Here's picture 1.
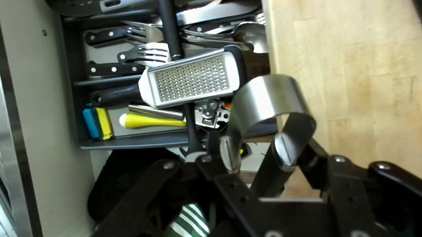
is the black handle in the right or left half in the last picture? left
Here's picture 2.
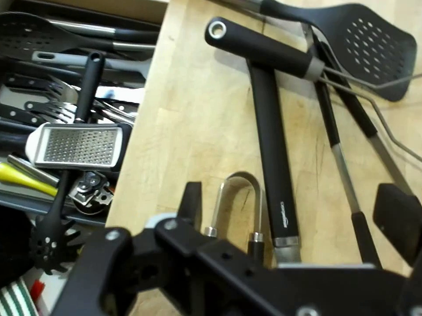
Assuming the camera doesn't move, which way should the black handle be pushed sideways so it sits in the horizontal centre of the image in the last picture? left
